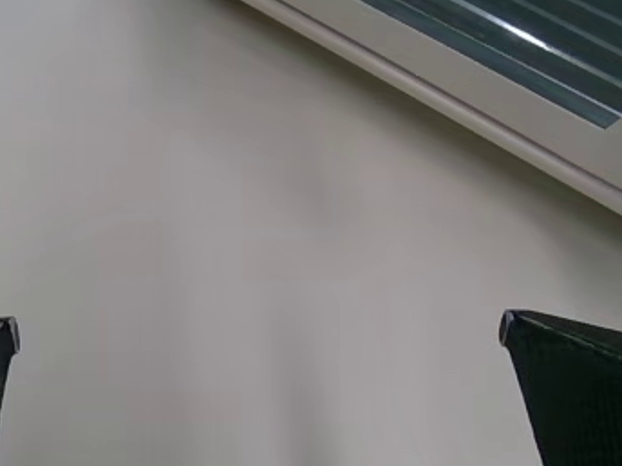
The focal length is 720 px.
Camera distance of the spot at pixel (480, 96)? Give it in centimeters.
25.9 centimeters from the camera.
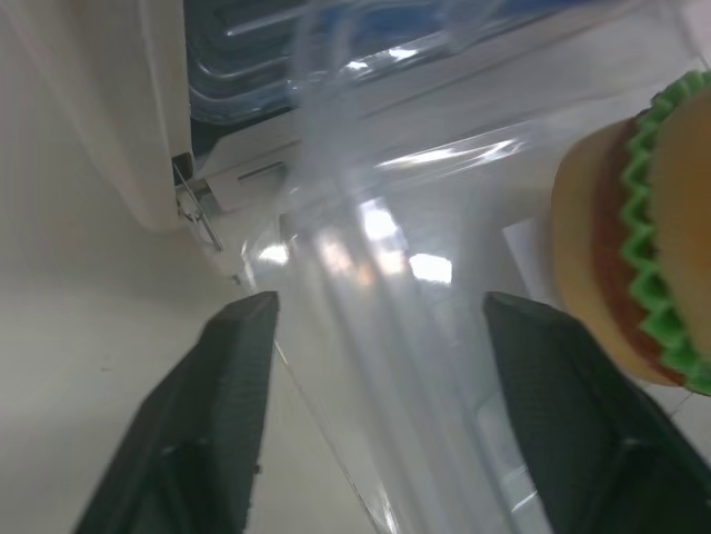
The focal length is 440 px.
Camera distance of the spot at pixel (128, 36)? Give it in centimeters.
6.3 centimeters from the camera.
